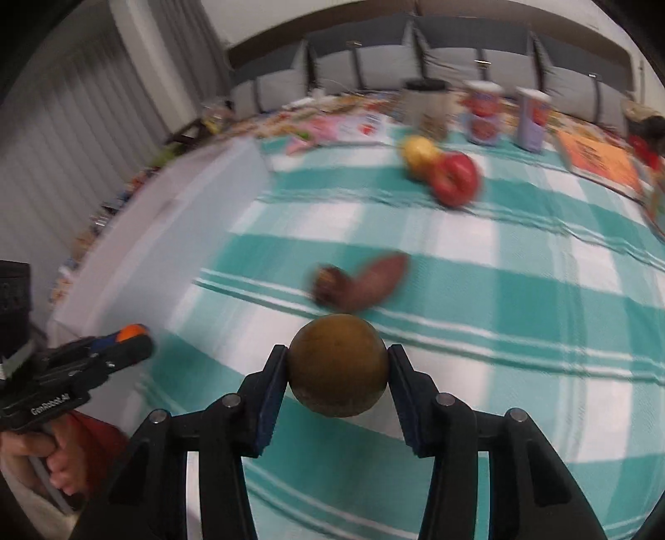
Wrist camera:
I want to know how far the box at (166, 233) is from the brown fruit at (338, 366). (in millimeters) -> 300 mm.
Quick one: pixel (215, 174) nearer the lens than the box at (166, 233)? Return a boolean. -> False
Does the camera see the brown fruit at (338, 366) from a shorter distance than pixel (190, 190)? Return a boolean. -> True
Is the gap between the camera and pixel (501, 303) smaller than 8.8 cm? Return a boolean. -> False
